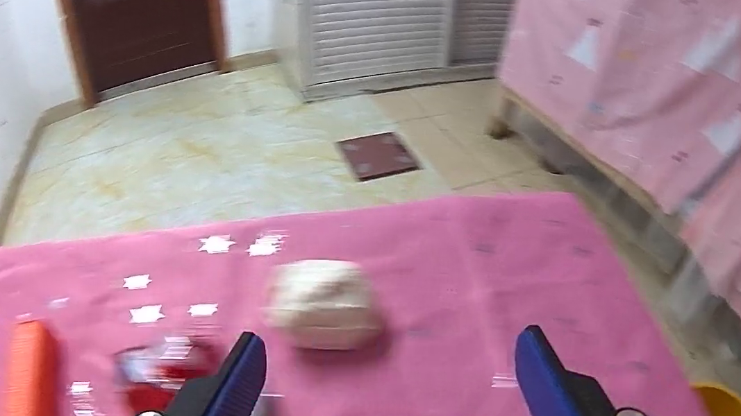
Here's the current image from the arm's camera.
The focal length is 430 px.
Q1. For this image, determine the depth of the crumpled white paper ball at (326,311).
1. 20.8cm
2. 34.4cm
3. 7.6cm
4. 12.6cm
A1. 1

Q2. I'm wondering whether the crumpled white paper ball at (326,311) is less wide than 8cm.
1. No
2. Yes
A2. 2

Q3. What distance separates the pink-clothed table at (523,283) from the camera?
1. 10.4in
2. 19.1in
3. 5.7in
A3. 1

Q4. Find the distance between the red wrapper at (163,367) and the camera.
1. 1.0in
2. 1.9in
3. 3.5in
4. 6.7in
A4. 4

